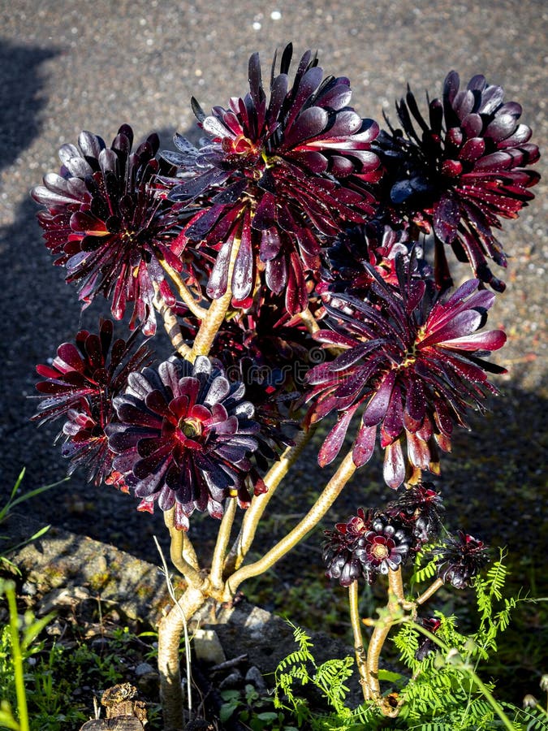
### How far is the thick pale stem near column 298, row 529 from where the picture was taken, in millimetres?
~880 mm

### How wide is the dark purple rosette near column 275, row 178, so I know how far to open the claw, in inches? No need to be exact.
~7 in

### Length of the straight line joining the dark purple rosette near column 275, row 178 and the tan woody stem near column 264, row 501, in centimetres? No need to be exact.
~29 cm

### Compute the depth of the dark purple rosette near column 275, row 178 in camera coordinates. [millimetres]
~737 mm

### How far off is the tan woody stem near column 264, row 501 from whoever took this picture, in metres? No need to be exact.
~0.91 m

